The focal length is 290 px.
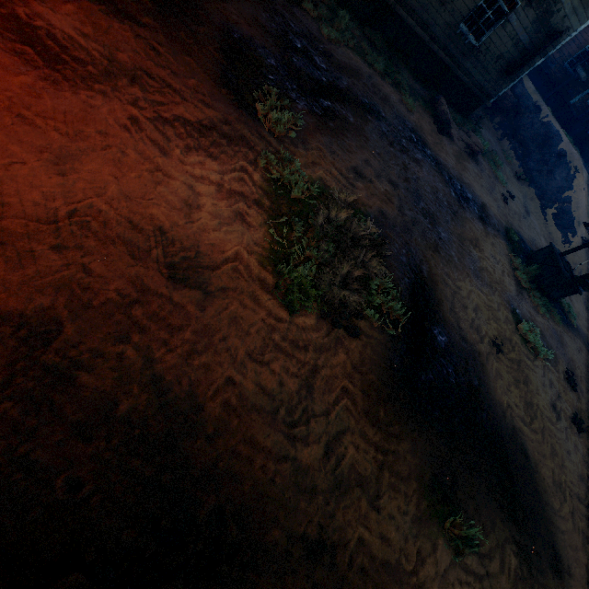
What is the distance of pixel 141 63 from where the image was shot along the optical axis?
365 cm

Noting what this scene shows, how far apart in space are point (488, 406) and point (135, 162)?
252 inches

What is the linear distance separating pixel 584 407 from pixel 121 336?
11.2 metres

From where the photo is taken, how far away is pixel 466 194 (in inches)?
378

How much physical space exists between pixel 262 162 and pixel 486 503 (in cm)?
574

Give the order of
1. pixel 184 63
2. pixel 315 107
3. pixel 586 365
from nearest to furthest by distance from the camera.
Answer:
pixel 184 63, pixel 315 107, pixel 586 365

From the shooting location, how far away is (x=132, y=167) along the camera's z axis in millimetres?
3018

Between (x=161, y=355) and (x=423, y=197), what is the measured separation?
23.5ft

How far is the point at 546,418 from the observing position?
6391mm

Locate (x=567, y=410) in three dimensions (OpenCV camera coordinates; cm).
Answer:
(666, 284, 719)

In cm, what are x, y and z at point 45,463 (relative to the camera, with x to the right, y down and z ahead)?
(-158, 108, 188)

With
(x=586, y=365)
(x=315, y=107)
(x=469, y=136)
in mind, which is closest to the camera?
(x=315, y=107)

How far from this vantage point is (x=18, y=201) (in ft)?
7.66

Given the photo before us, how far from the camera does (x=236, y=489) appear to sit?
245cm

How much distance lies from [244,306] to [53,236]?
1.72 metres

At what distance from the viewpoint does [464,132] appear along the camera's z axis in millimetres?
12086

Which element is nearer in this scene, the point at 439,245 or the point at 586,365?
the point at 439,245

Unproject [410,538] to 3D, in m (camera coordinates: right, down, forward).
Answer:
(1.25, 2.63, 3.17)

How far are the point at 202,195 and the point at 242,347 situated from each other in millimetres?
1821

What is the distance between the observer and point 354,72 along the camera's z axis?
26.0 ft

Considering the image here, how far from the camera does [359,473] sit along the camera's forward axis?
10.3 feet

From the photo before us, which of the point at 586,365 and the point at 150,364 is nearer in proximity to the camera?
the point at 150,364
